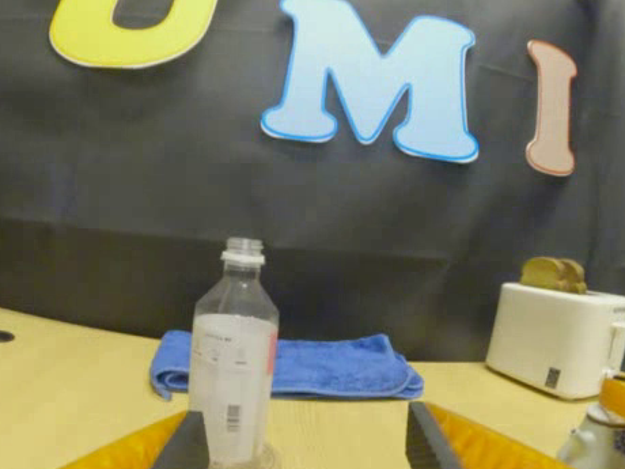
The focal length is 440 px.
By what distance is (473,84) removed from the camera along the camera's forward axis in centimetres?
72.1

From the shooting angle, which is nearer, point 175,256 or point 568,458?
point 568,458

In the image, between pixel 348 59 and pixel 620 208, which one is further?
pixel 620 208

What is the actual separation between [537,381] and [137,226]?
0.666 m

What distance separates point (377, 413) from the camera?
474 mm

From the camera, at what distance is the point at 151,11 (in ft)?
2.084

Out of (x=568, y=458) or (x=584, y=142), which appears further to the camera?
(x=584, y=142)

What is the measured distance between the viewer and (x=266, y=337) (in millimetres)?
308

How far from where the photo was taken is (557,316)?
21.31 inches

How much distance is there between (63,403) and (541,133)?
0.908 meters

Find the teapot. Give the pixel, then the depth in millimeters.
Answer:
[597, 441], 263 millimeters

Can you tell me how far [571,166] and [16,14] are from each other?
115.3 cm

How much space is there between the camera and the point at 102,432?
0.329m

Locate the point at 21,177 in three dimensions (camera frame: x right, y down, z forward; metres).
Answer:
(-0.483, -0.106, 0.598)

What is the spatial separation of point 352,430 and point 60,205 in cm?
56.5

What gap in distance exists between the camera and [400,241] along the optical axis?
69.3 cm

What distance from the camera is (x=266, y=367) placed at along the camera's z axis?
0.312 metres

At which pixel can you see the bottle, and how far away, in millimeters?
[233,378], 294 millimeters

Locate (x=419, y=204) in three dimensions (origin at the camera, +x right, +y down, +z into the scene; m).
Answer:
(0.176, -0.055, 0.698)
